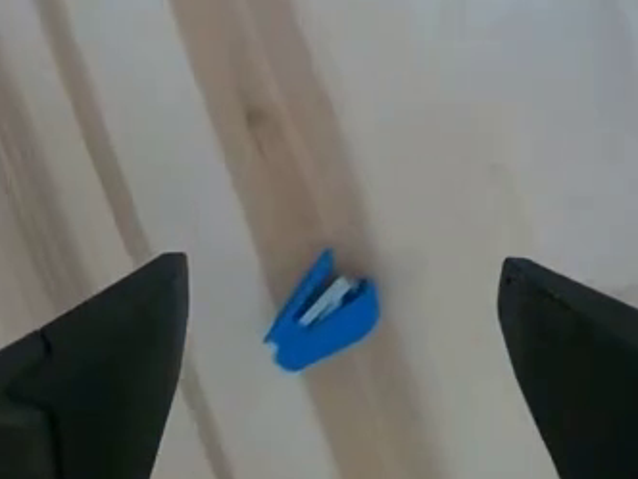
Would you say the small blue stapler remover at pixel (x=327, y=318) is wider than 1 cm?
Yes

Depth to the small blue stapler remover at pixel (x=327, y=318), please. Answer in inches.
About 8.0 in from the camera.

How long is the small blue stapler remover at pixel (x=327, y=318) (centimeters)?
Somewhere around 3.8 cm.

